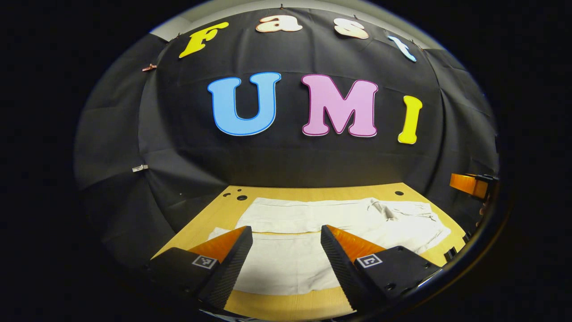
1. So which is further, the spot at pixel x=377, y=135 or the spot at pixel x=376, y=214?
The spot at pixel x=377, y=135
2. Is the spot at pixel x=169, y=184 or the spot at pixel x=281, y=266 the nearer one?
The spot at pixel x=281, y=266
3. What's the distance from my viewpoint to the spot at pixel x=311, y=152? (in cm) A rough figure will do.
64 centimetres
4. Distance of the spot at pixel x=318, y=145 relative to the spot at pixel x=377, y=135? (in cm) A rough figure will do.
30 centimetres
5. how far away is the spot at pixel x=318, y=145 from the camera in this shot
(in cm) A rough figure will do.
62 centimetres
